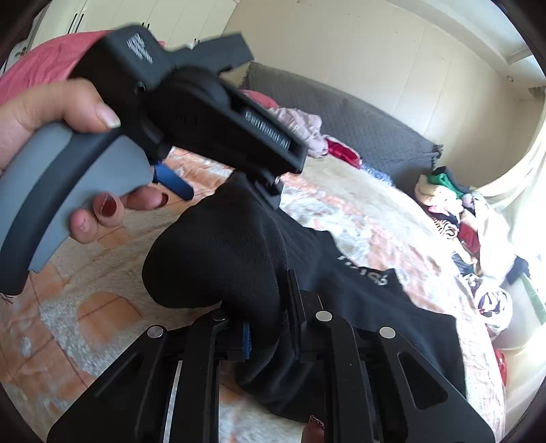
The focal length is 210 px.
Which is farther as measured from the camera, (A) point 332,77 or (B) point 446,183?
(A) point 332,77

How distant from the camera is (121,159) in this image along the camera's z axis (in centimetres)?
8.1

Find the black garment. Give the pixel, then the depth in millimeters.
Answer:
[218,259], 91 millimeters

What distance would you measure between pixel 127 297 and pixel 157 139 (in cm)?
13.1

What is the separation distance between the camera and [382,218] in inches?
24.40

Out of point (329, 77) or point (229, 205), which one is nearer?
point (229, 205)

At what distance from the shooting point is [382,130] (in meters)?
1.614

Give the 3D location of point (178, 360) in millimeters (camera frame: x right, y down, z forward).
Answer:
(-34, 51, 60)

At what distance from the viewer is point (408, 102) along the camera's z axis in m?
1.551

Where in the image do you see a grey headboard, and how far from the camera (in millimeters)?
(358,130), 1686 millimeters

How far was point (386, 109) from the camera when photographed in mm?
1680

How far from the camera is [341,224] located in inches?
16.67

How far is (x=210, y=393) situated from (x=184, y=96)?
0.340 ft

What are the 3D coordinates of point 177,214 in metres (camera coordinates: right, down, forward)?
(-0.121, -0.012, 0.250)

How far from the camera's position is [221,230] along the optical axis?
0.339ft

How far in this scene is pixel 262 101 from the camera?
1064mm

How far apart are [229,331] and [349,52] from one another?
8.339 feet

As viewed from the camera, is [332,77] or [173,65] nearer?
[173,65]

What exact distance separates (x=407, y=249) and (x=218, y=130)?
578 millimetres
